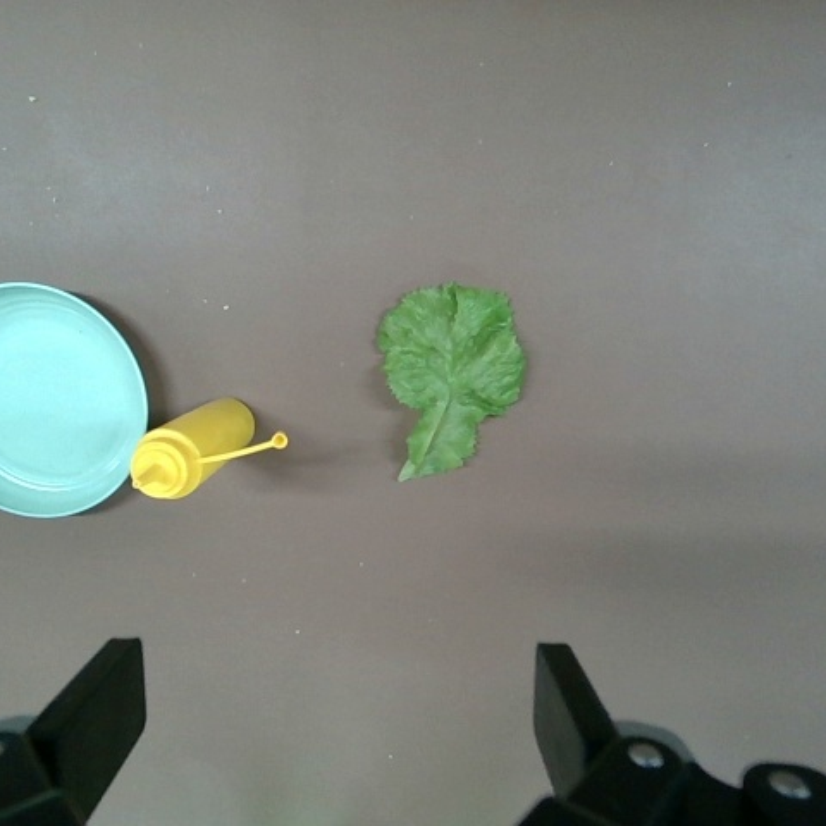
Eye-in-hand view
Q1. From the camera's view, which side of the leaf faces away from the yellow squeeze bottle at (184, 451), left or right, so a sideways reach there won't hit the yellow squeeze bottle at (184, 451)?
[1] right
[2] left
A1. 1

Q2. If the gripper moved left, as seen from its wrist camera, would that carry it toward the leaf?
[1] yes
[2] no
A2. 2

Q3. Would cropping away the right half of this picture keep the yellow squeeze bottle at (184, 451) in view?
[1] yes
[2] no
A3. 1

